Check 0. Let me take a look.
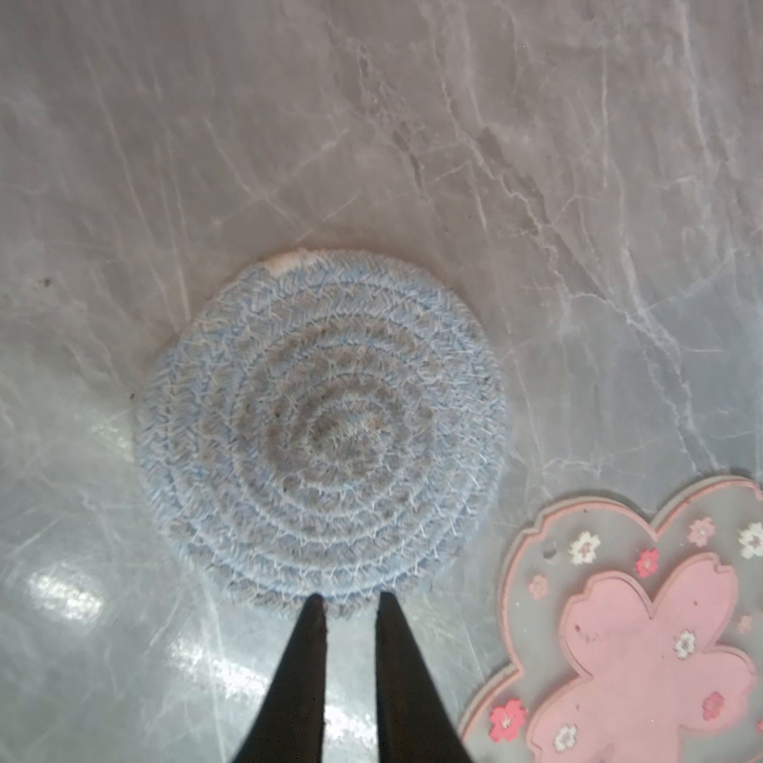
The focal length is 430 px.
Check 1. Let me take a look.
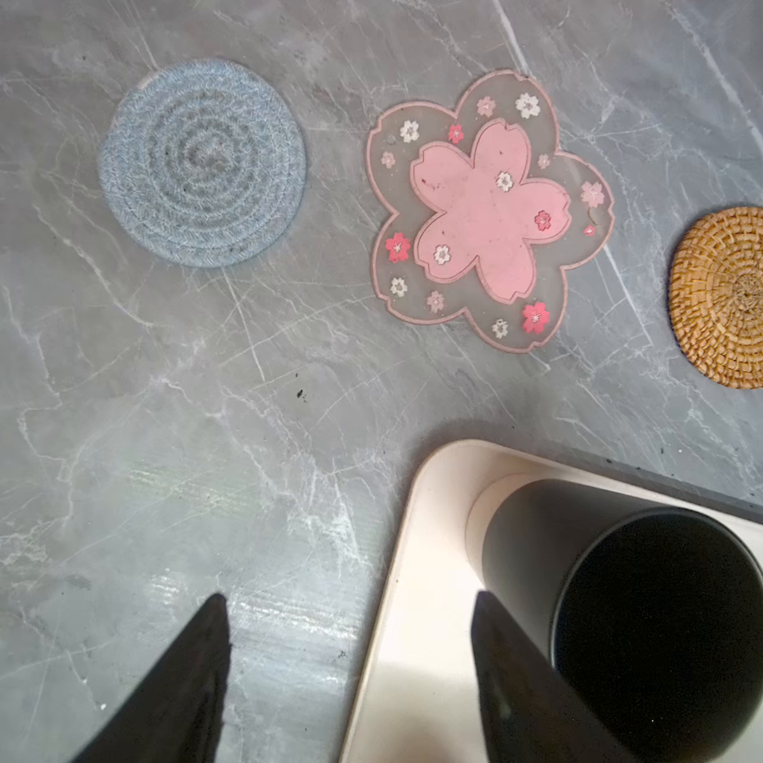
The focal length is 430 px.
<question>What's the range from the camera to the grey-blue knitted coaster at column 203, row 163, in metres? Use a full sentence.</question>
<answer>The estimated depth of the grey-blue knitted coaster at column 203, row 163 from the camera is 0.235 metres.</answer>
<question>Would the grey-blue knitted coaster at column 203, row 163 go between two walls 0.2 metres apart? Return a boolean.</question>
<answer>True</answer>
